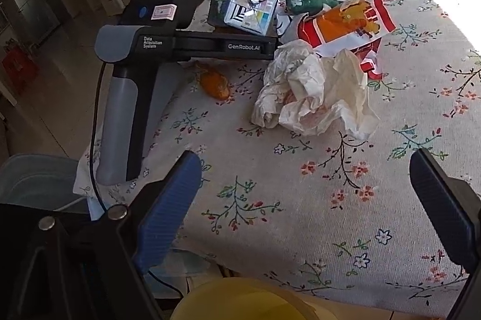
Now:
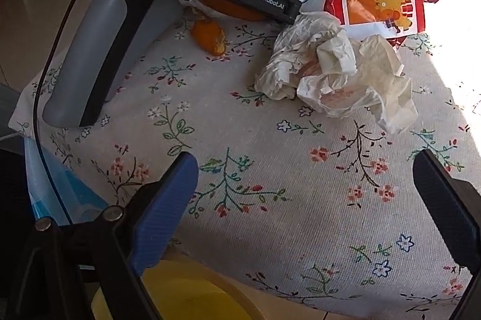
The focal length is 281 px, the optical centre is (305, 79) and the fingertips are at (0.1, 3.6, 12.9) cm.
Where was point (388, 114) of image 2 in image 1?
[358, 123]
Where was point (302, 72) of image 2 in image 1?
[285, 100]
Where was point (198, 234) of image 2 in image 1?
[222, 246]
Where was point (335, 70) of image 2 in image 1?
[306, 94]
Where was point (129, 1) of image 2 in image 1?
[136, 80]
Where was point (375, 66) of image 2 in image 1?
[346, 79]
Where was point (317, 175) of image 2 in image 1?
[306, 186]
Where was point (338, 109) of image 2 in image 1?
[311, 128]
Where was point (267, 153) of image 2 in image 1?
[266, 174]
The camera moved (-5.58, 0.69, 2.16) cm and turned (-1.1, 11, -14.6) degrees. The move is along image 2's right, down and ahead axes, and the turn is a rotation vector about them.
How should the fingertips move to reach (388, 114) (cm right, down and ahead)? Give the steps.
Same point in image 1: (358, 123)
Lens distortion: small
Without the rotation = (358, 123) rotated by (1.1, -11, 14.6) degrees = (292, 122)
Shift in x = 292 - 388 = -96 px
Pixels from centre = 292 - 305 = -13 px
Depth = (focal length * move right - pixels from centre * move ahead) / shift = (281 * (-5.58) - (-13) * 2.16) / (-96) = (-1567.98 - (-28.08)) / (-96) = -1539.9 / (-96) = 16.0 cm
Right of the camera ≈ 4.9 cm
Down from the camera ≈ 2.1 cm
Offset = (right, down, depth) - fingertips = (4.9, 2.1, 16.0) - (0.1, 3.6, 12.9) = (4.8, -1.5, 3.1) cm
Between the fingers? no
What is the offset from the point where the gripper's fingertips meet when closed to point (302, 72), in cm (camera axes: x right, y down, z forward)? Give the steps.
Same point in image 1: (285, 100)
Lens distortion: small
Without the rotation = (285, 100) rotated by (1.1, -11, 14.6) degrees = (226, 82)
Shift in x = 226 - 302 = -76 px
Pixels from centre = 226 - 305 = -79 px
Depth = (focal length * move right - pixels from centre * move ahead) / shift = (281 * (-5.58) - (-79) * 2.16) / (-76) = (-1567.98 - (-170.64)) / (-76) = -1397.34 / (-76) = 18.4 cm
Right of the camera = (x - centre x) * depth / focal length = (302 - 305) * 18.4 / 281 = -0.2 cm
Down from the camera = (y - centre y) * depth / focal length = (72 - 79) * 18.4 / 281 = -0.5 cm
Offset = (right, down, depth) - fingertips = (-0.2, -0.5, 18.4) - (0.1, 3.6, 12.9) = (-0.3, -4.1, 5.5) cm
Between the fingers? no
